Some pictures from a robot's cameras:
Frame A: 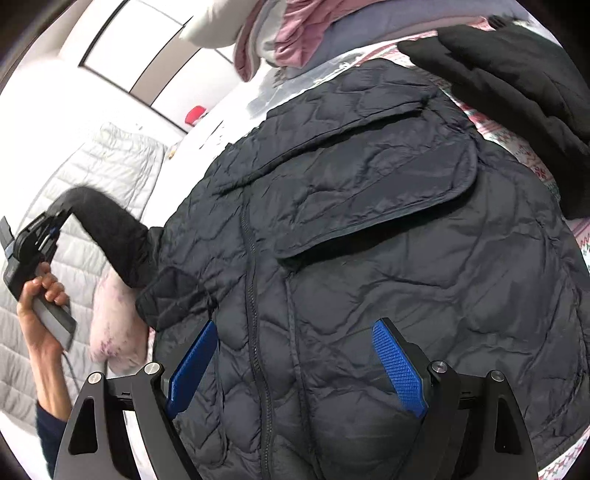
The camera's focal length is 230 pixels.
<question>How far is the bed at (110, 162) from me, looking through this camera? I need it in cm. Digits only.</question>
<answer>86.3</answer>
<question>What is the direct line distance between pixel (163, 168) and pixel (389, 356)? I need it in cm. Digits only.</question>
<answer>138.8</answer>
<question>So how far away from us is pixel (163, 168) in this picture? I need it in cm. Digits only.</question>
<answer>108.2</answer>
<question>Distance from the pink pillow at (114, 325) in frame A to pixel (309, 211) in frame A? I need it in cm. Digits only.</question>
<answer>48.0</answer>
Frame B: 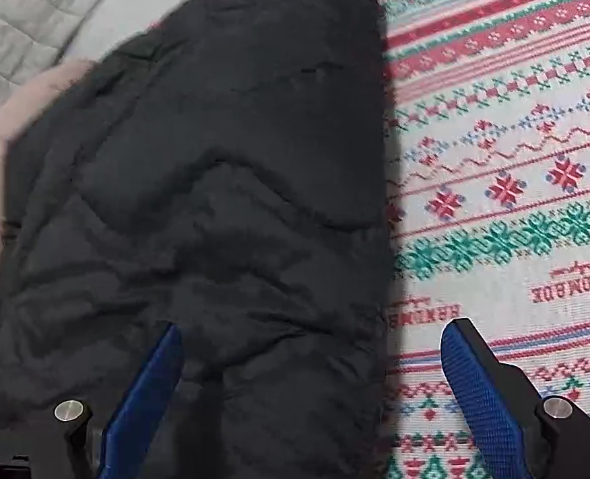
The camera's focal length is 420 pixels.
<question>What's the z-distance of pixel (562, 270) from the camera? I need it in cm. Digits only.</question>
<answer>13.4</answer>
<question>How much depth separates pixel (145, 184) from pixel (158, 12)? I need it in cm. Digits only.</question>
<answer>34.4</answer>
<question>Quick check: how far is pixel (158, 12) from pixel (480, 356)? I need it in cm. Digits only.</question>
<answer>59.3</answer>
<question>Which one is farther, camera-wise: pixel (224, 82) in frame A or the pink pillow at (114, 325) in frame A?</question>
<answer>pixel (224, 82) in frame A</answer>
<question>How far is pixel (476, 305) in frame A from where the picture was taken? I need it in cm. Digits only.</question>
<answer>11.0</answer>
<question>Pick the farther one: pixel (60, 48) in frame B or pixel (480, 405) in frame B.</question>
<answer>pixel (60, 48) in frame B</answer>
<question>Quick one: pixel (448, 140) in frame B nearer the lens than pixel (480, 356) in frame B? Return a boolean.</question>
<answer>False</answer>
